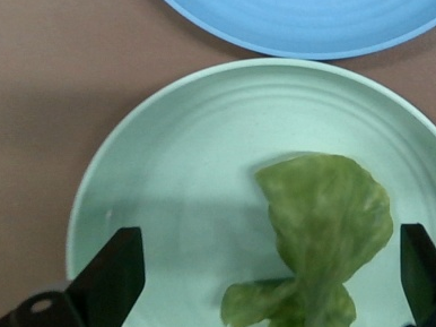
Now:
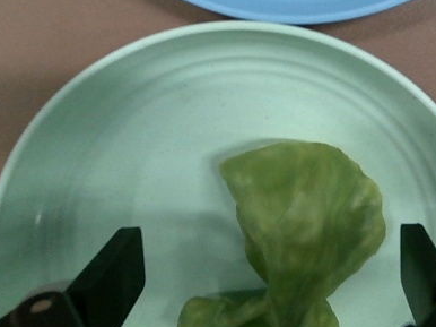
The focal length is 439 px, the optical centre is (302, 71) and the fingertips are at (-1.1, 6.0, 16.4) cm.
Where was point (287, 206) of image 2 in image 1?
[311, 207]
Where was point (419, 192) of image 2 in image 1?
[421, 196]
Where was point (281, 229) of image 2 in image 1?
[307, 226]
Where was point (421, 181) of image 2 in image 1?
[423, 186]
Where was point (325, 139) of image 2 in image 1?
[342, 152]
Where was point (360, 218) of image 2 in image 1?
[372, 217]
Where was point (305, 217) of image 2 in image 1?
[326, 216]
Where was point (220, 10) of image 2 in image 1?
[255, 49]
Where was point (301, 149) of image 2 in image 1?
[322, 161]
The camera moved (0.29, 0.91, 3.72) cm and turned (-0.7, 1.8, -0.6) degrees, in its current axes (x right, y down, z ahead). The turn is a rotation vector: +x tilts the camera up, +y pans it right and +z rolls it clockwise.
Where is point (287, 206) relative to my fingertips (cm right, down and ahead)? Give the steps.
Same point in image 1: (311, 207)
Lens distortion: small
Corrected for the turn = (311, 207) rotated by (0.7, -1.8, 0.6) degrees = (296, 201)
Shift in x = 296 - 287 = 9 px, too small to triangulate
Estimated depth: about 15.0 cm
Right of the camera = (x - centre x) * depth / focal length = (287 - 302) * 15.0 / 439 = -0.5 cm
Down from the camera = (y - centre y) * depth / focal length = (206 - 71) * 15.0 / 439 = 4.6 cm
From the fingertips = (right, down, depth) - fingertips = (-0.5, 4.6, 15.0) - (-1.1, 6.0, 16.4) = (0.6, -1.4, -1.4) cm
Between the fingers? maybe
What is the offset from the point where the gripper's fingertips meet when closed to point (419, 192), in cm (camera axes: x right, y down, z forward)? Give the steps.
Same point in image 1: (421, 196)
Lens distortion: small
Corrected for the turn = (421, 196) rotated by (0.7, -1.8, 0.6) degrees = (405, 190)
Shift in x = 405 - 419 = -14 px
Pixels from centre = 405 - 302 = 103 px
Depth = (focal length * move right - pixels from centre * move ahead) / shift = (439 * 0.29 - 103 * 3.72) / (-14) = (127.31 - 383.16) / (-14) = -255.85 / (-14) = 18.3 cm
Right of the camera = (x - centre x) * depth / focal length = (419 - 302) * 18.3 / 439 = 4.9 cm
Down from the camera = (y - centre y) * depth / focal length = (192 - 71) * 18.3 / 439 = 5.0 cm
From the fingertips = (right, down, depth) - fingertips = (4.9, 5.0, 18.3) - (-1.1, 6.0, 16.4) = (6.0, -1.0, 1.9) cm
Between the fingers? no
